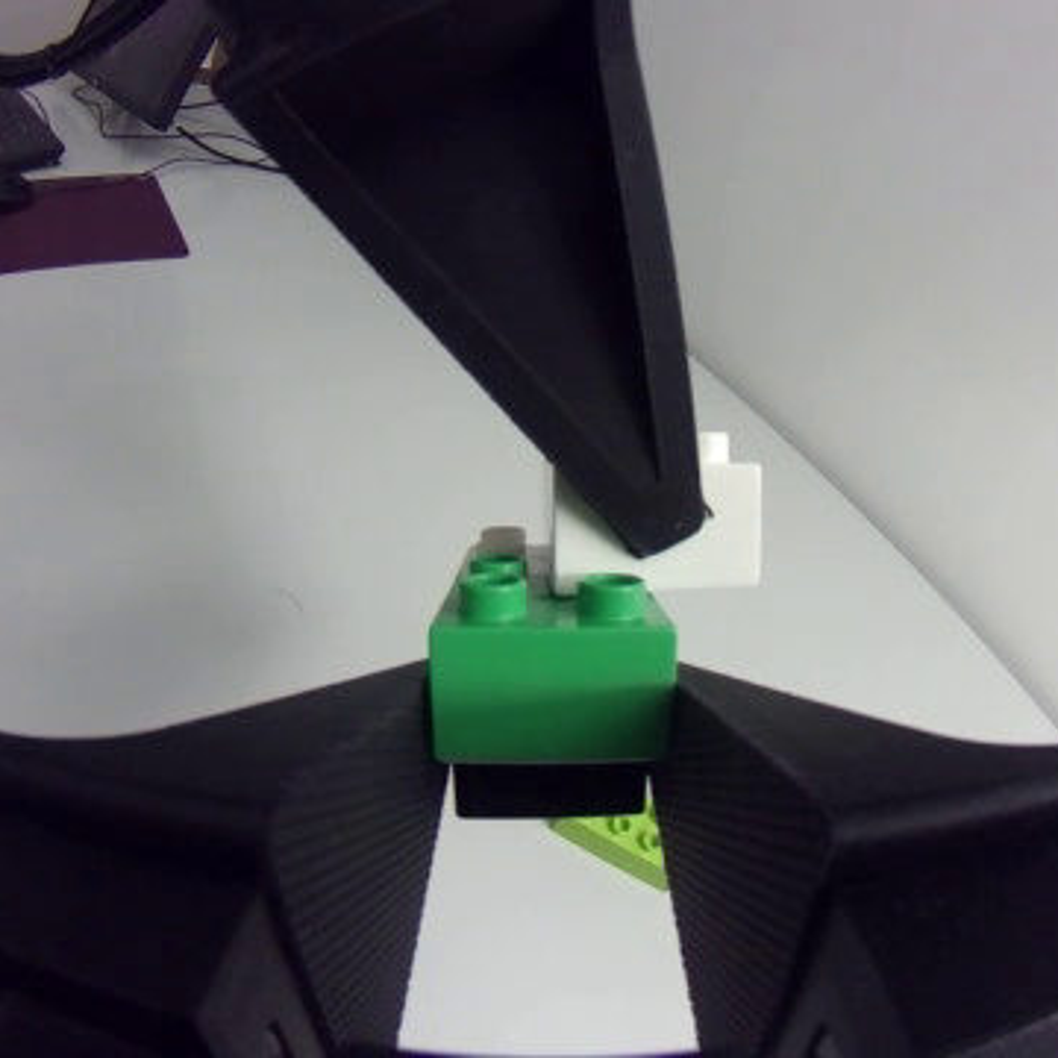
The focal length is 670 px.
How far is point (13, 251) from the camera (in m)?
0.413
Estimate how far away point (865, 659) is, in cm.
45.8
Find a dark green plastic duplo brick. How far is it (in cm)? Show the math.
Location: (548, 674)
Edges: (430, 659), (674, 659)
Apparent size = 674 - 430 = 244 px
Physical size: about 3.1 cm
Depth = focal length * physical size / apparent size = 670 * 3.1 / 244 = 8.5 cm
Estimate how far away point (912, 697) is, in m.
0.446
